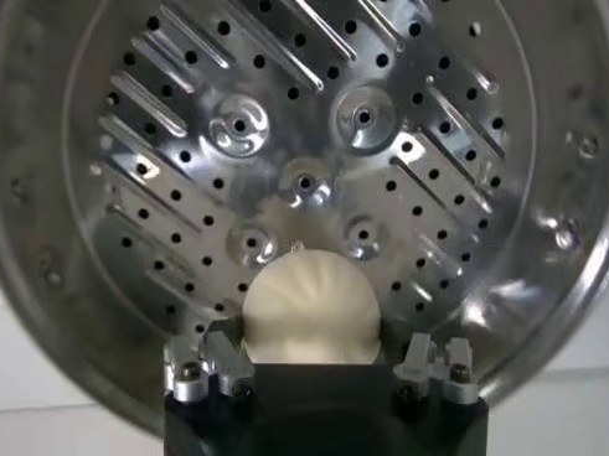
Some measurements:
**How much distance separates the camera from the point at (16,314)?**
Looking through the camera, the point at (16,314) is about 18 cm away.

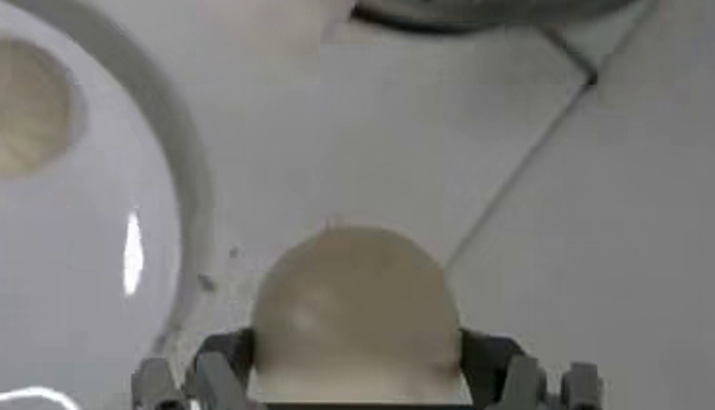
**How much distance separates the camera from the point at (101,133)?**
Looking through the camera, the point at (101,133) is about 40 cm away.

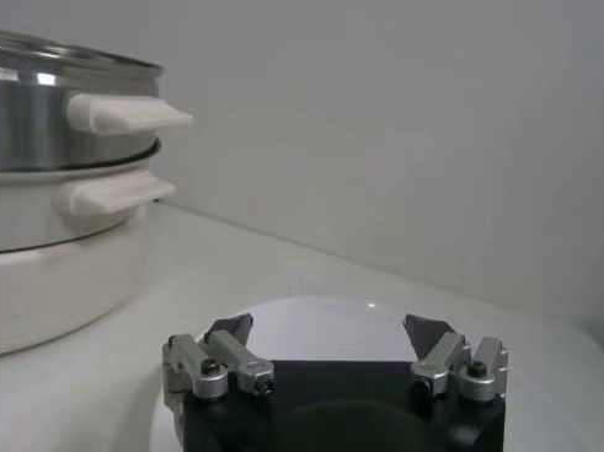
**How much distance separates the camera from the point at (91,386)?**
Looking through the camera, the point at (91,386) is about 30 cm away.

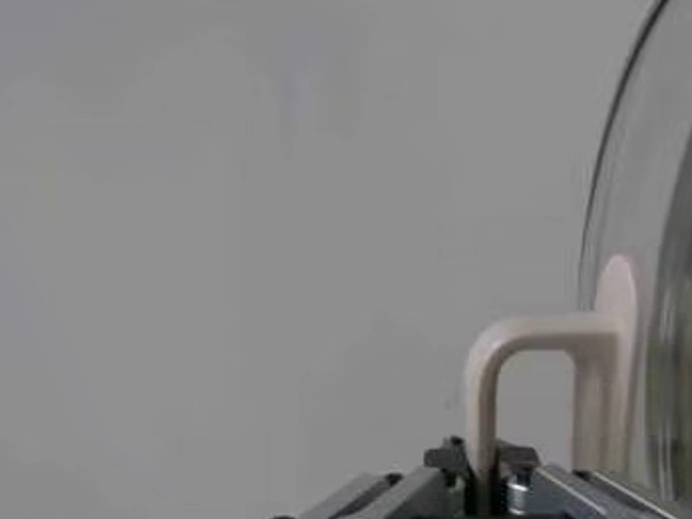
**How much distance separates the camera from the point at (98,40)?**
Looking through the camera, the point at (98,40) is about 52 cm away.

